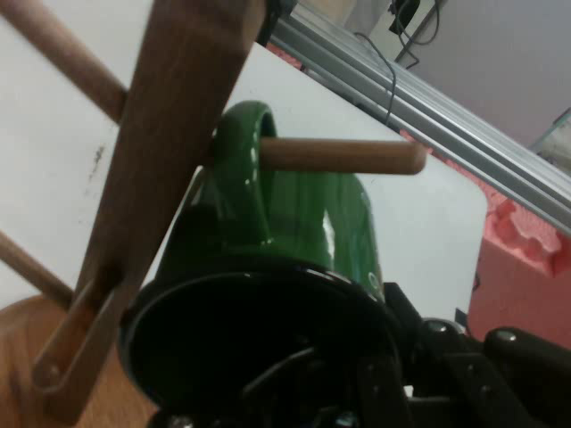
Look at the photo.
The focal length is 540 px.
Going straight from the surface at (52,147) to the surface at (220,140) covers 37 cm.
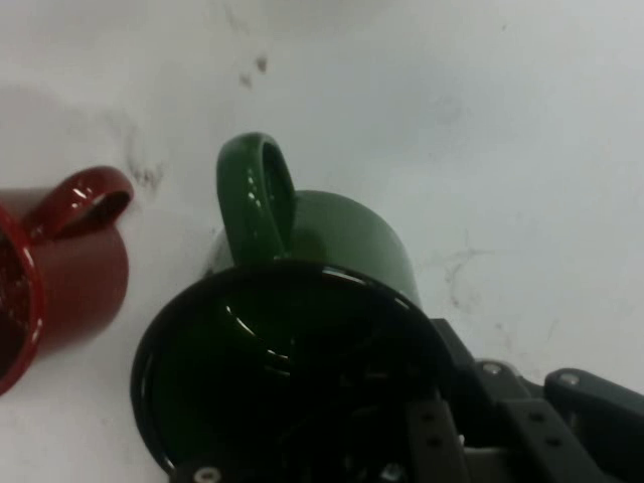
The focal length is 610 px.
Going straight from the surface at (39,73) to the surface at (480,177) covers 25 cm.
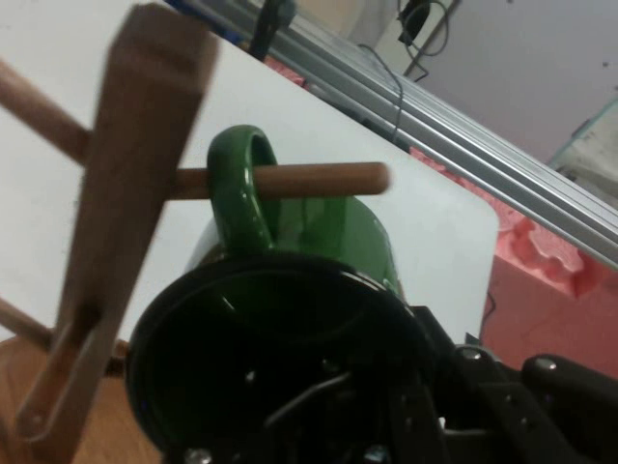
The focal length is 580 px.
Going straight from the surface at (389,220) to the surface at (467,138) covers 30 cm.
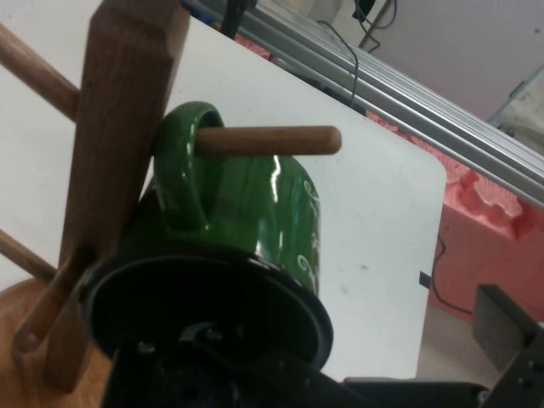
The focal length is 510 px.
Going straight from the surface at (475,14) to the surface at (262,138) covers 91 cm.
